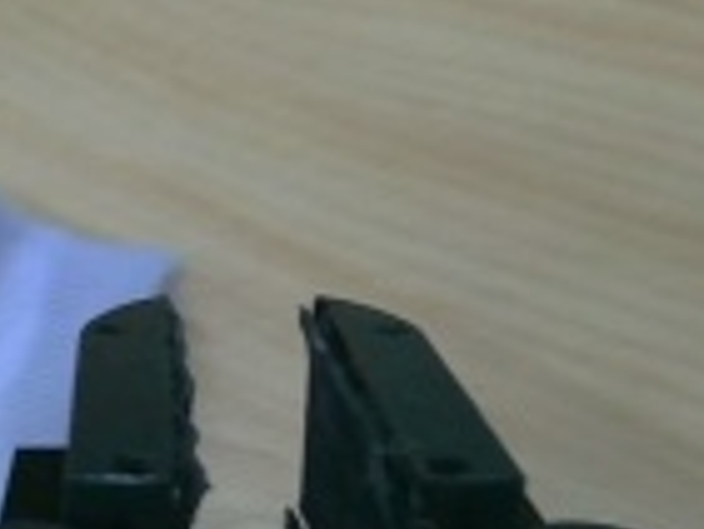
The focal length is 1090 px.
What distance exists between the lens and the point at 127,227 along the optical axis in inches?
6.50

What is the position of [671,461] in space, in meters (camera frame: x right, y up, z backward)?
(0.039, -0.025, -0.146)

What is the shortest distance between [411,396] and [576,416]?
0.218ft

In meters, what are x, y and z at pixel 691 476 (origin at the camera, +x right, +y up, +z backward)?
(0.041, -0.027, -0.145)

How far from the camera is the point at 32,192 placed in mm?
169

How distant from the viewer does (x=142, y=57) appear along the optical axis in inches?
7.32

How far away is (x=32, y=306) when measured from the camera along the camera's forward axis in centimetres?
15.3

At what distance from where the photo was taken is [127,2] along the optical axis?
0.636ft

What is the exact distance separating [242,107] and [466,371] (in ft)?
0.194

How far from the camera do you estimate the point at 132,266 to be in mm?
157

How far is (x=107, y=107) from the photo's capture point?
17.9cm

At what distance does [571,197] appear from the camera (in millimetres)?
170

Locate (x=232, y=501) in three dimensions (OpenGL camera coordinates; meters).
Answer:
(-0.016, -0.031, -0.139)

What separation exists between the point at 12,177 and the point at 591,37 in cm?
9.7

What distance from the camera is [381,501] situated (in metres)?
0.081
